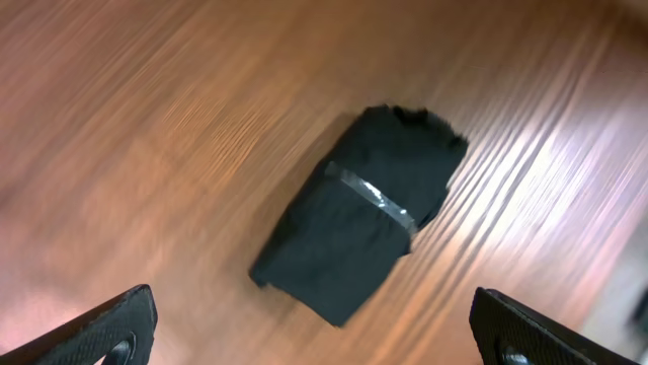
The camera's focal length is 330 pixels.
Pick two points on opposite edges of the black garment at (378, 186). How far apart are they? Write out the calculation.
Actual size: about 22.1 cm
Edge pixels: (295, 297), (433, 114)
Size in pixels = sqrt((433 - 295)^2 + (297 - 114)^2) = 229 px
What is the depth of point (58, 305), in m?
0.31
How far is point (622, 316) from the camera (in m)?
0.37
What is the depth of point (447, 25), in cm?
38.3
